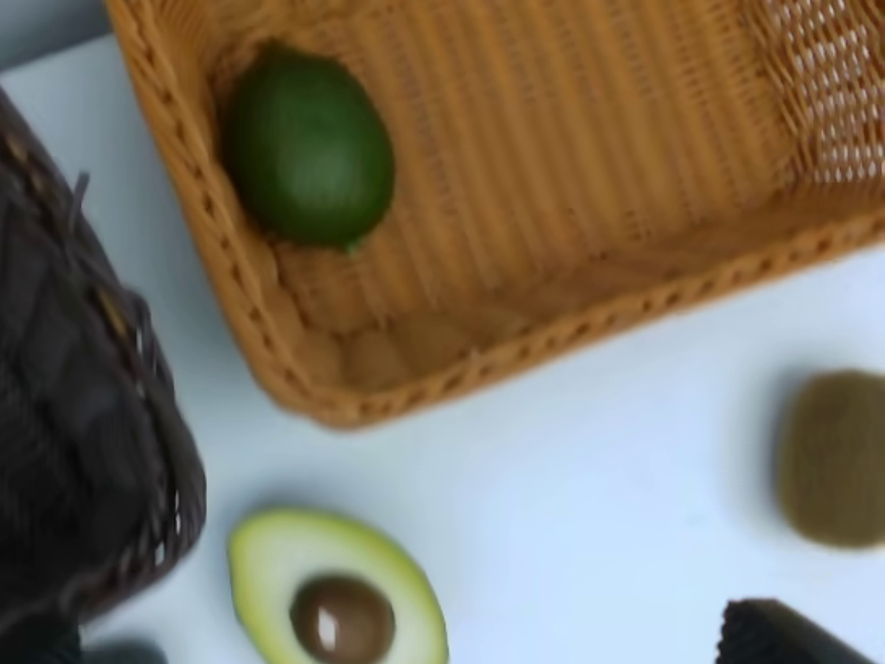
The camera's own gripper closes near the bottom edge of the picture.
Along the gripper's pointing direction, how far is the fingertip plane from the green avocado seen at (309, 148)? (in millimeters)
Along the tool axis, the green avocado seen at (309, 148) sits beyond the tool tip by 246 mm.
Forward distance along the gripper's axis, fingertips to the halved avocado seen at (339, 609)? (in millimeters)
The approach-axis offset between the TCP and the halved avocado seen at (339, 609) is 193 mm.
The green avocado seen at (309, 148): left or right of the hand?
With respect to the fingers, the green avocado seen at (309, 148) is located on the left.
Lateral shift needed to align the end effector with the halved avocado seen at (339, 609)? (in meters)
Relative to the jaws, the side-to-side position of the halved avocado seen at (339, 609) is 0.015 m left.
